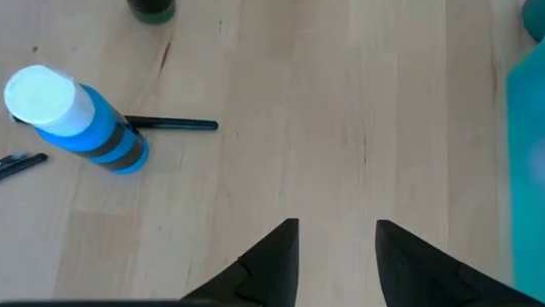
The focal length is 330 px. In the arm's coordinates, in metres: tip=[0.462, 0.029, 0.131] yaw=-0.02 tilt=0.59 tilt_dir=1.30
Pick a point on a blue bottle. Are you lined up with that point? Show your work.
Blue bottle: at (77, 122)
Where the gripper would land: (293, 241)
Gap right in the image ~ -0.113 m
Gap up in the image ~ 0.052 m
Image right, in the arm's axes = (cos(yaw), sin(yaw)) = (cos(-0.02), sin(-0.02)) = (1.000, -0.020)
Image up, in the arm's axes = (-sin(yaw), cos(yaw)) = (0.020, 1.000)
Move = gap right * image right + gap up * image up = -0.113 * (1.000, -0.020) + 0.052 * (0.020, 1.000) = (-0.112, 0.054) m
Target = tip + move = (0.462, 0.029) + (-0.112, 0.054) = (0.350, 0.083) m
Length of the move = sqrt((-0.112)**2 + 0.054**2) = 0.124 m
Lined up (within 0.02 m)? 0.124 >= 0.02, so no
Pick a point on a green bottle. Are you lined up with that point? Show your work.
Green bottle: at (152, 14)
Where the gripper would land: (293, 241)
Gap right in the image ~ -0.111 m
Gap up in the image ~ 0.165 m
Image right, in the arm's axes = (cos(yaw), sin(yaw)) = (cos(-0.02), sin(-0.02)) = (1.000, -0.020)
Image up, in the arm's axes = (-sin(yaw), cos(yaw)) = (0.020, 1.000)
Move = gap right * image right + gap up * image up = -0.111 * (1.000, -0.020) + 0.165 * (0.020, 1.000) = (-0.108, 0.167) m
Target = tip + move = (0.462, 0.029) + (-0.108, 0.167) = (0.354, 0.196) m
Length of the move = sqrt((-0.108)**2 + 0.167**2) = 0.199 m
Lined up (within 0.02 m)? 0.199 >= 0.02, so no
